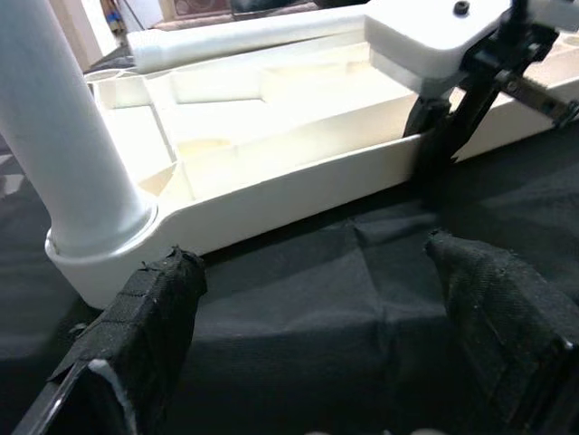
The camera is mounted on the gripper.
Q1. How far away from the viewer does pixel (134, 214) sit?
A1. 0.17 m.

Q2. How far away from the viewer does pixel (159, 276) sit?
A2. 0.08 m.

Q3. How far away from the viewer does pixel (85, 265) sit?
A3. 0.16 m.

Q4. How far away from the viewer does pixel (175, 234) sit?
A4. 0.18 m.

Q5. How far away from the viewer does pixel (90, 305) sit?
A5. 0.18 m.

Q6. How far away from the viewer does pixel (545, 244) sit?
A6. 0.19 m.

